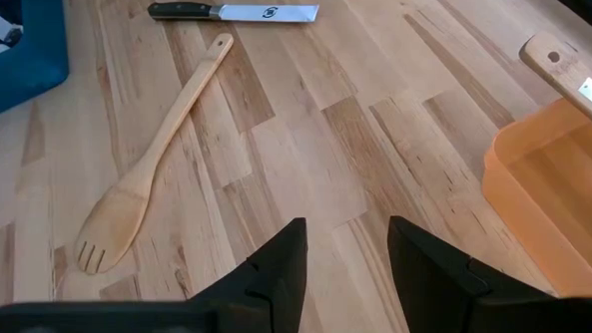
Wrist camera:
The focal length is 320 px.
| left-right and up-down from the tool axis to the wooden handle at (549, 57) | Right 14.3 centimeters and up 5.2 centimeters. |
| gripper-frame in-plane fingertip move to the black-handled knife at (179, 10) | Left 20.2 centimeters and up 10.7 centimeters. |
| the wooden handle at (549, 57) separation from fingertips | 20.4 centimeters. |
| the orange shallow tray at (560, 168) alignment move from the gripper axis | Right 18.8 centimeters and down 3.6 centimeters. |
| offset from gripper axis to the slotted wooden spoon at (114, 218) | Left 22.0 centimeters and down 10.1 centimeters. |
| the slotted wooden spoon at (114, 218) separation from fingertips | 30.7 centimeters. |
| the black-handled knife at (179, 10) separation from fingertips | 44.2 centimeters. |
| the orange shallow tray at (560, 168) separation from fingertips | 24.7 centimeters. |
